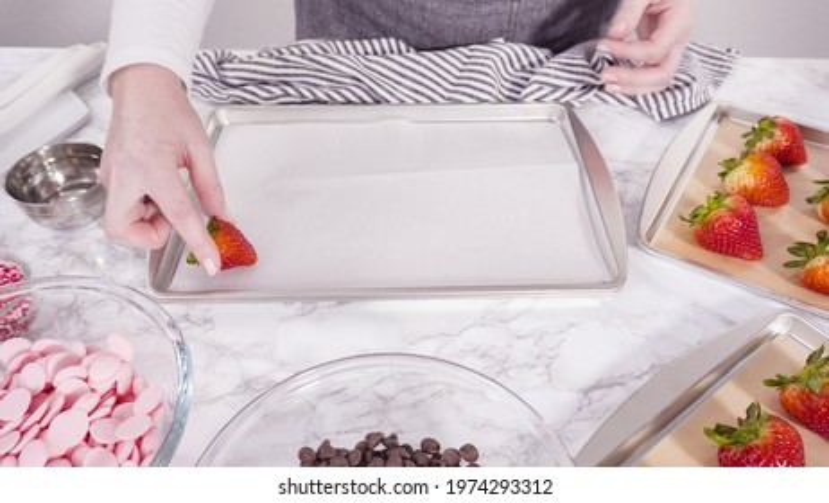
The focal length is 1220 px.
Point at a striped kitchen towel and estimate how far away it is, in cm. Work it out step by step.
Location: (440, 76)
Opposite edges: (198, 76), (725, 76)
Size in the image = 725 - 198 = 527 px
Physical size ≈ 47.1 cm
Depth = focal length · physical size / size in the image = 1220 · 47.1 / 527 = 109.0 cm
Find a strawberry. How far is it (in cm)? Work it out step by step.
Location: (758, 441)
Opposite edges: (704, 432), (802, 444)
Size in the image = √((802 - 704)² + (444 - 432)²) = 99 px
Physical size ≈ 6.2 cm
Depth = focal length · physical size / size in the image = 1220 · 6.2 / 99 = 76.4 cm
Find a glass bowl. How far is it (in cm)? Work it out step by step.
Location: (388, 412)
Opposite edges: (212, 441), (539, 415)
Size in the image = √((539 - 212)² + (441 - 415)²) = 328 px
Physical size ≈ 21.2 cm
Depth = focal length · physical size / size in the image = 1220 · 21.2 / 328 = 78.9 cm
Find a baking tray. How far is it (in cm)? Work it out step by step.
Location: (410, 205)
Opposite edges: (151, 255), (618, 202)
Size in the image = √((618 - 151)² + (255 - 202)²) = 470 px
Physical size ≈ 37.7 cm
Depth = focal length · physical size / size in the image = 1220 · 37.7 / 470 = 97.9 cm
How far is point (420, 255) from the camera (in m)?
0.923
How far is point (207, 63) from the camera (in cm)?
108.0
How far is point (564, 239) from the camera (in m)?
0.937
